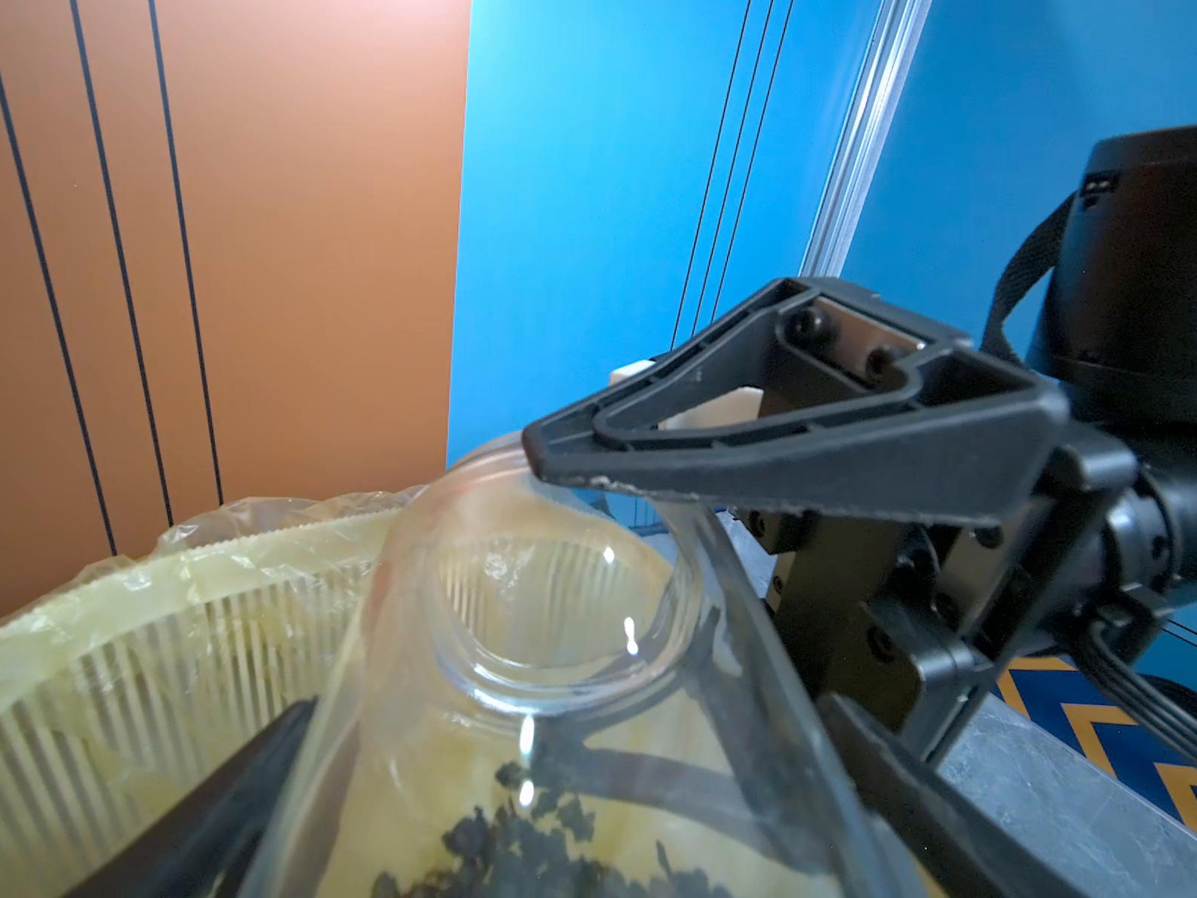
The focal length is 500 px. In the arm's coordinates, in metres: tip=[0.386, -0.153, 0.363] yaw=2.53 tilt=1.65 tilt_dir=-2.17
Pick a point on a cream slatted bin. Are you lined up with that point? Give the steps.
Cream slatted bin: pixel (48, 740)
Going straight down, the gripper lands at: (574, 724)
Error right in the picture ≈ -0.146 m
Error up in the picture ≈ 0.037 m (measured parallel to the ground, though from here the point appears below the landing spot)
Picture right, in the arm's axes = (cos(yaw), sin(yaw)) = (cos(2.53), sin(2.53)) = (-0.819, 0.574)
Picture up, in the arm's axes = (-sin(yaw), cos(yaw)) = (-0.574, -0.819)
Move = error right × picture right + error up × picture up = -0.146 × (-0.819, 0.574) + 0.037 × (-0.574, -0.819) = (0.098, -0.114) m
New position = tip + move = (0.386, -0.153) + (0.098, -0.114) = (0.484, -0.267) m
Length of the move = √(0.098² + (-0.114)²) = 0.150 m
Lined up (within 0.02 m)? 0.150 ≥ 0.02, so no
